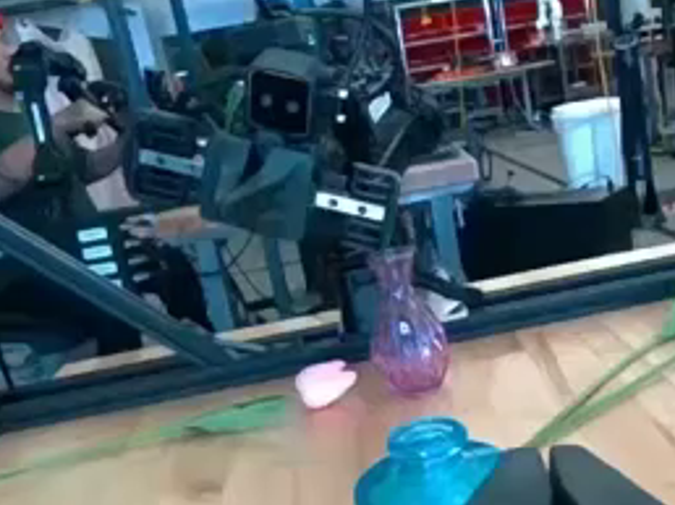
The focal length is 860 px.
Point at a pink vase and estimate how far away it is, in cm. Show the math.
Location: (409, 336)
Edge pixels: (407, 247), (411, 393)
Span in the image = √((411 - 407)² + (393 - 247)²) = 146 px
Actual span ≈ 11.2 cm
Depth = focal length · actual span / span in the image = 860 · 11.2 / 146 = 66.0 cm
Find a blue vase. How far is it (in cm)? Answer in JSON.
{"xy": [414, 487], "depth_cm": 34.0}
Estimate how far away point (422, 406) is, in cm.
63.7
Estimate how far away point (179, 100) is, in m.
0.55
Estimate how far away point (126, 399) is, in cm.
75.9
